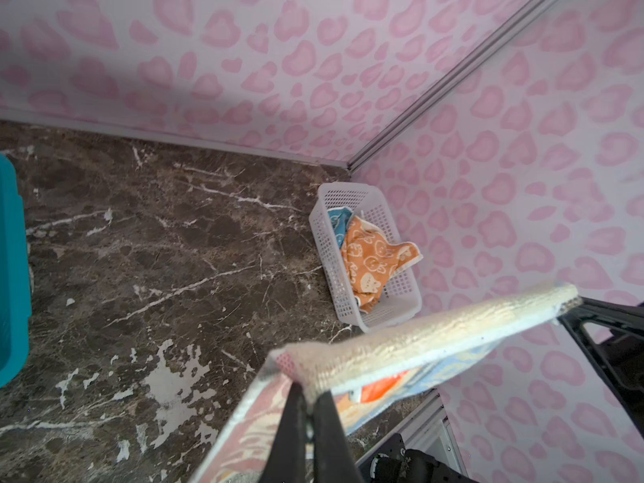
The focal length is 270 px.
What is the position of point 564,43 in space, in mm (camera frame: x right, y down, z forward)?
(491, -375, 579)

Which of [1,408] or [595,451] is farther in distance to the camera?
[595,451]

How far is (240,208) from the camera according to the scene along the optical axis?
2.020 ft

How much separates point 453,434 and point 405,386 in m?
0.896

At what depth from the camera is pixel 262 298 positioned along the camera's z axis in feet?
1.889

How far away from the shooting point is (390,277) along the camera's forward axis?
772 millimetres

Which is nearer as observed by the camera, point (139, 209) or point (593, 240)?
point (139, 209)

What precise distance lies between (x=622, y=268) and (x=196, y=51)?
0.874m

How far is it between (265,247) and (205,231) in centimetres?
13.7

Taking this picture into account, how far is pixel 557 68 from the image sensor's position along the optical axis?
0.590 metres

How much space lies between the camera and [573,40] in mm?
569

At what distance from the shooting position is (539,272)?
646 mm

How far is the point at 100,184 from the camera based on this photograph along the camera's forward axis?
17.92 inches

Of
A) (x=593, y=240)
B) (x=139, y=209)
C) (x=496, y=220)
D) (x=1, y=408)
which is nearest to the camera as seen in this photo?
(x=1, y=408)

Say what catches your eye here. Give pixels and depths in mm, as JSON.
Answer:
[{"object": "orange towel", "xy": [376, 261], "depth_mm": 737}, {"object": "white basket", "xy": [349, 200], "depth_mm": 773}]

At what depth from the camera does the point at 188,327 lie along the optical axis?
467 mm

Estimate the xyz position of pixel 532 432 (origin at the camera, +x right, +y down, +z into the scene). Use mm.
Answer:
(500, 427, 676)

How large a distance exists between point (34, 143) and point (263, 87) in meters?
0.407
